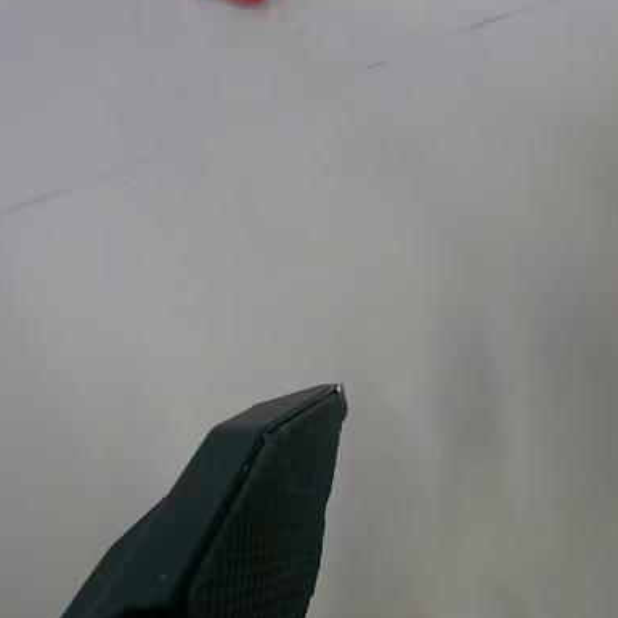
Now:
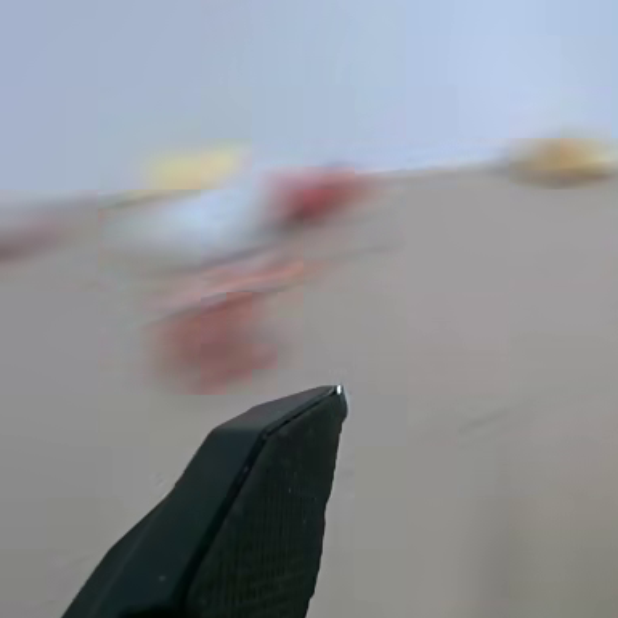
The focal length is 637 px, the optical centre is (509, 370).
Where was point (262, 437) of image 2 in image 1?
on the gripper
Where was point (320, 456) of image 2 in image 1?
on the gripper
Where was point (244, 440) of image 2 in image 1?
on the gripper
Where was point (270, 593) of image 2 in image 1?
on the gripper
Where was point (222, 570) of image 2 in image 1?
on the gripper
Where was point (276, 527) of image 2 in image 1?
on the gripper
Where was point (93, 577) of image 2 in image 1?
on the gripper
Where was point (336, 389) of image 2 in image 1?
on the gripper
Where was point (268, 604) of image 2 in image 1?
on the gripper
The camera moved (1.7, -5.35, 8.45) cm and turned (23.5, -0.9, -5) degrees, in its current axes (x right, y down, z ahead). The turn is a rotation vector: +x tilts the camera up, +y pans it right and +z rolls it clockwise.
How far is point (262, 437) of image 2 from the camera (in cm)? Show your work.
Match in image 1: it moves with the camera, so can't triangulate
Depth: about 7.4 cm
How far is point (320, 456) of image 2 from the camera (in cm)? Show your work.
Match in image 1: it moves with the camera, so can't triangulate
Depth: about 9.1 cm
